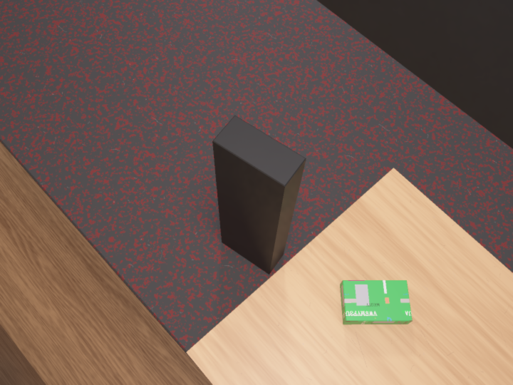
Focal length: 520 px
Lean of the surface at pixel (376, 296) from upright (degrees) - 90°
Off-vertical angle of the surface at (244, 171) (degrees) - 0°
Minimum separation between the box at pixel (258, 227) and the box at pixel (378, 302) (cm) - 8 cm
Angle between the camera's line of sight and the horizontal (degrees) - 65°
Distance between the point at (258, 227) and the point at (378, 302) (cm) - 19 cm
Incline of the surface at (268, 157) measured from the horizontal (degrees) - 0°
